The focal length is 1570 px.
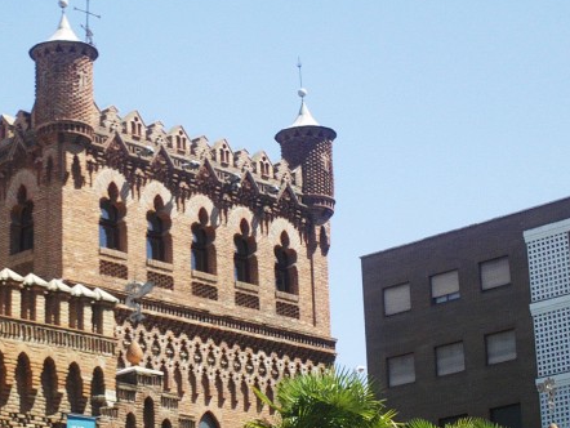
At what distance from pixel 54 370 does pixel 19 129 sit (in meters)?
11.4

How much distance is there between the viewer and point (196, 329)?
3926 centimetres

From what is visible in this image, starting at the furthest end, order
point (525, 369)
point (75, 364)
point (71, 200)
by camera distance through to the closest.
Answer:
point (525, 369)
point (71, 200)
point (75, 364)

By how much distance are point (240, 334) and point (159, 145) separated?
5.28 meters

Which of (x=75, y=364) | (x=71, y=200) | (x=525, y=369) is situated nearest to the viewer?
(x=75, y=364)

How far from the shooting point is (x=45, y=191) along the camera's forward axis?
37756 millimetres

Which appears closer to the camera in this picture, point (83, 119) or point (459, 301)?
point (83, 119)

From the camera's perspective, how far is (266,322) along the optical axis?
136 ft

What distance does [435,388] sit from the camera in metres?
59.6

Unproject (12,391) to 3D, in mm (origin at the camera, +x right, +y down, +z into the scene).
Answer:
(-4893, 3192, 27980)

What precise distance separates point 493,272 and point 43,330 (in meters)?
32.7

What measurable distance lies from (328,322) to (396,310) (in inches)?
722

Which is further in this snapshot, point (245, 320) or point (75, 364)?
point (245, 320)

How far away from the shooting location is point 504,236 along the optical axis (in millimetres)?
59172

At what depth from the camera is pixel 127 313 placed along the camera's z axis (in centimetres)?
3763

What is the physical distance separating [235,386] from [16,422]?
40.7 ft

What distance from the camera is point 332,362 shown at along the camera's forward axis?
1699 inches

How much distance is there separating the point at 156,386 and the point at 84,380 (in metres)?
2.61

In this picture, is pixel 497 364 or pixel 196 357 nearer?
pixel 196 357

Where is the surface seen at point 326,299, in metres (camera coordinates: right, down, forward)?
(1.15, 2.37, 43.75)

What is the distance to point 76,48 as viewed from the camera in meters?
38.1

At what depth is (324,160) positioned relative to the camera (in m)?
44.6

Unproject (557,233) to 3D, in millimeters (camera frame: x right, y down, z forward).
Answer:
(9720, 721, 57538)
